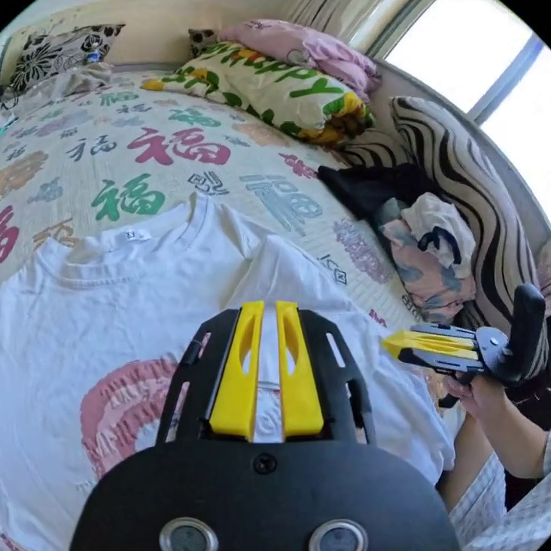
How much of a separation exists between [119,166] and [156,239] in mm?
256

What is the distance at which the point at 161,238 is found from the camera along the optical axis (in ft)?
1.000

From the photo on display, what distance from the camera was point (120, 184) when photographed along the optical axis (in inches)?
13.27

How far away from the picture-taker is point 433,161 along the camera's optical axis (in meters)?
0.632

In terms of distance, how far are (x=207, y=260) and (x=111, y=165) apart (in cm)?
35.3

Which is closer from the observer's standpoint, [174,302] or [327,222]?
[174,302]

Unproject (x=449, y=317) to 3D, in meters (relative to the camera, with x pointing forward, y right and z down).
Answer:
(0.500, 0.524, 0.111)

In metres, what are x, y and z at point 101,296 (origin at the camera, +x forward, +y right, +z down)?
(0.221, -0.227, 0.022)

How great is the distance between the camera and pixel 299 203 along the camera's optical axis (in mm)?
530

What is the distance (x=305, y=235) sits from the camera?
1.502 feet

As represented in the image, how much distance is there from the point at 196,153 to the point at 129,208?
0.266 meters

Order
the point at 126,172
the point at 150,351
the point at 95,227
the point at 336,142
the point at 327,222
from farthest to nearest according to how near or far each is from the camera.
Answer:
1. the point at 336,142
2. the point at 327,222
3. the point at 126,172
4. the point at 95,227
5. the point at 150,351

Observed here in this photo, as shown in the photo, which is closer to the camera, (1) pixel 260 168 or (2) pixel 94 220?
(2) pixel 94 220

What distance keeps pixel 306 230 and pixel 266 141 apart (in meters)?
0.479

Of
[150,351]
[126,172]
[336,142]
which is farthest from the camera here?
[336,142]

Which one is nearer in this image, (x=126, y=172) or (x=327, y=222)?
(x=126, y=172)

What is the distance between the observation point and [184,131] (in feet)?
1.784

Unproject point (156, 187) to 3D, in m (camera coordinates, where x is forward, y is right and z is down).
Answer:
(0.365, -0.232, -0.180)

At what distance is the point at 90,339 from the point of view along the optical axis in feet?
0.621

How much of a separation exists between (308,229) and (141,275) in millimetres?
358

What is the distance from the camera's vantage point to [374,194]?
2.132 feet

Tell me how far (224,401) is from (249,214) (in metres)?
0.398

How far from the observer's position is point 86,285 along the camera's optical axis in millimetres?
215
